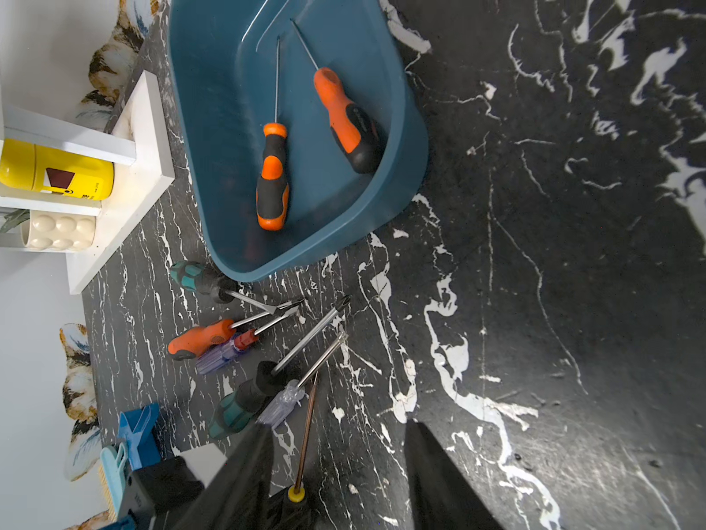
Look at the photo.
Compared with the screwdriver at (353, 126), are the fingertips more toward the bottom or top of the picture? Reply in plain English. The fingertips are closer to the bottom edge than the screwdriver at (353, 126).
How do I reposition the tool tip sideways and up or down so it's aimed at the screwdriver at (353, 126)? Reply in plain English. Correction is 0.3 inches right and 3.1 inches up.
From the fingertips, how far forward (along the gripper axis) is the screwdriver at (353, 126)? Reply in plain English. Approximately 5.5 inches.
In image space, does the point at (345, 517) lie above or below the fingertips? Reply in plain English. The point at (345, 517) appears below the fingertips in the photo.
